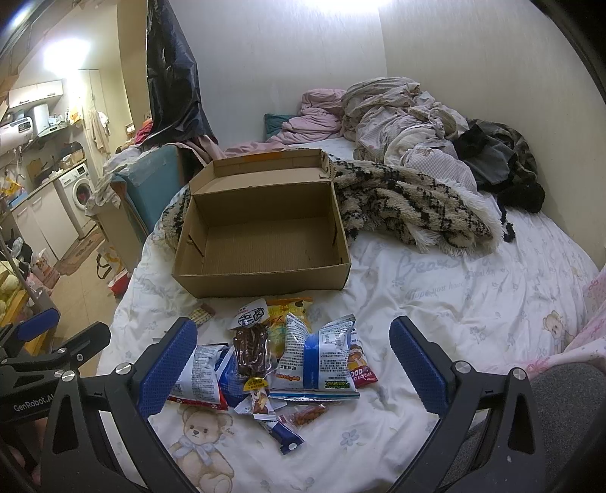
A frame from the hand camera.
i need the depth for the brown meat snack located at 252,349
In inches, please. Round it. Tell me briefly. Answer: About 11in from the camera.
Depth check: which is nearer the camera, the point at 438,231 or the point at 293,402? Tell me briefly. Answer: The point at 293,402 is closer to the camera.
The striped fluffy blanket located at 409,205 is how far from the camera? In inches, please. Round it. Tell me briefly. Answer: Somewhere near 17in.
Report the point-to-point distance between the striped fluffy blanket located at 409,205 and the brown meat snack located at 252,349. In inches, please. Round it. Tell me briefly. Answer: The distance is about 16in.
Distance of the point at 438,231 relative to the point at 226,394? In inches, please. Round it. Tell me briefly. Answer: I get 19in.
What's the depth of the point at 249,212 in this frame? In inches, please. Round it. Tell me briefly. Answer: Roughly 19in.
